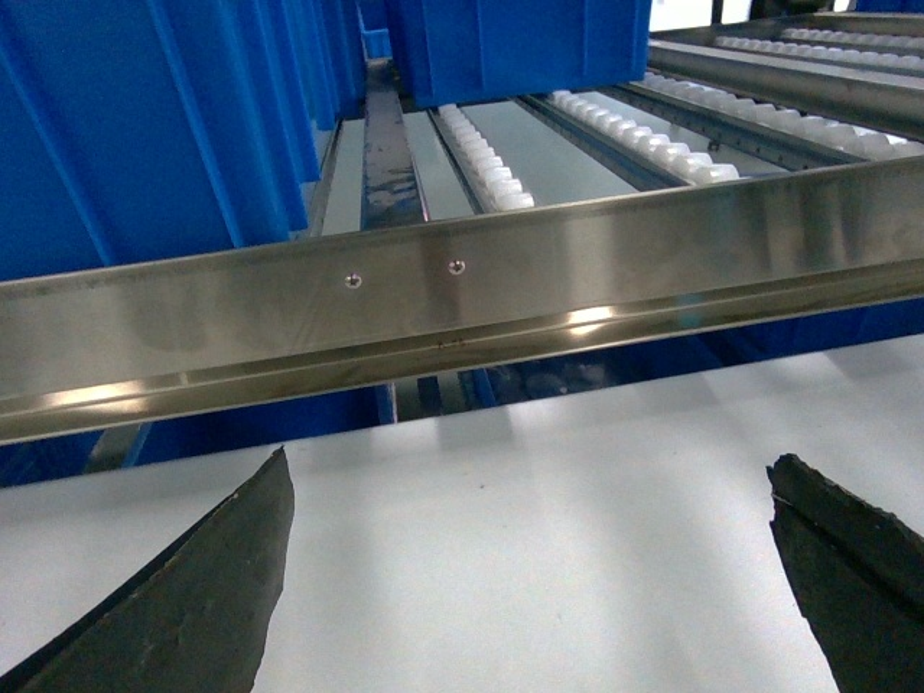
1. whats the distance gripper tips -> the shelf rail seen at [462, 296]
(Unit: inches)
roughly 9.1 in
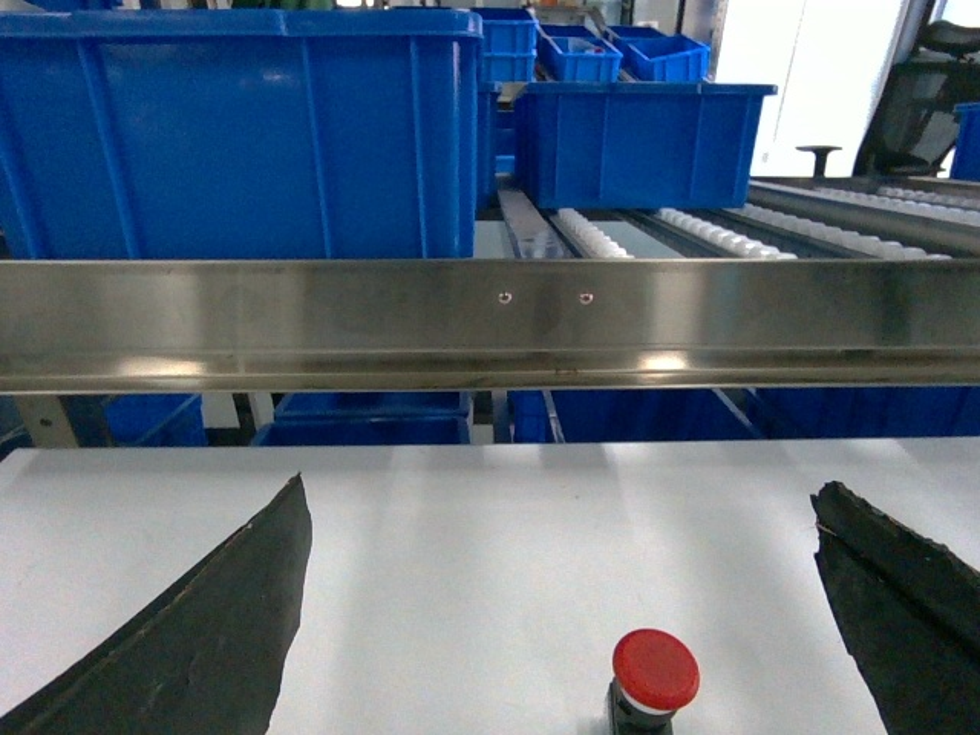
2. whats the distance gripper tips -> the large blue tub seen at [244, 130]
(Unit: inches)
roughly 15.0 in
